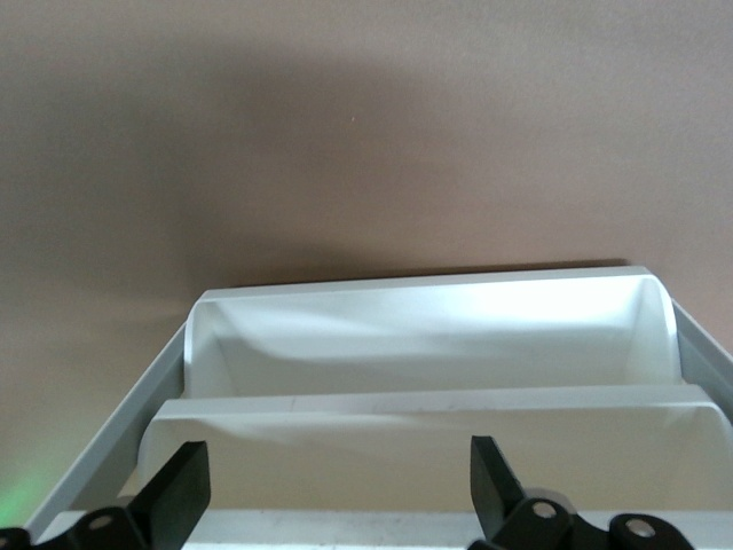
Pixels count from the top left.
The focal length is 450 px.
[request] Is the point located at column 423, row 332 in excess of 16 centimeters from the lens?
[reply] yes
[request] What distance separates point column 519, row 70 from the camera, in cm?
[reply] 20.1 centimeters
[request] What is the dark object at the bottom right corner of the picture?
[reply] A black gripper finger
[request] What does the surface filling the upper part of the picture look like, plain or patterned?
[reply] It is plain, with no printed pattern, and has a soft dark shadow across it.
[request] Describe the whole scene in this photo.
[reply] A white, tiered unit with open, rounded compartments stands against a plain brownish surface. Two black gripper fingers with round metal fasteners reach in from the bottom edge. A soft shadow falls on the surface behind the unit, and there is a faint green glow at the lower left.
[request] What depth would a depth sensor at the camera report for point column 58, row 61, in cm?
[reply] 21.3 centimeters
